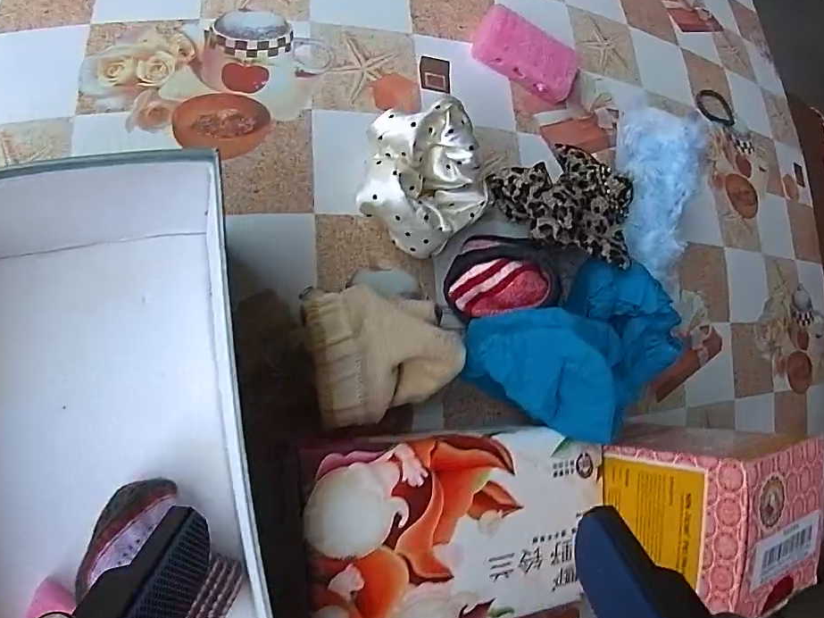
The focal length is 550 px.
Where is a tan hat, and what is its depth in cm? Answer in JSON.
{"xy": [378, 354], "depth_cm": 24.0}
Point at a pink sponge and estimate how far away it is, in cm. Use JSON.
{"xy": [50, 597], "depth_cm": 20.7}
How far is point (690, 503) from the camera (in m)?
0.207
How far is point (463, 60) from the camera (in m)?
0.311
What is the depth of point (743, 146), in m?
0.406
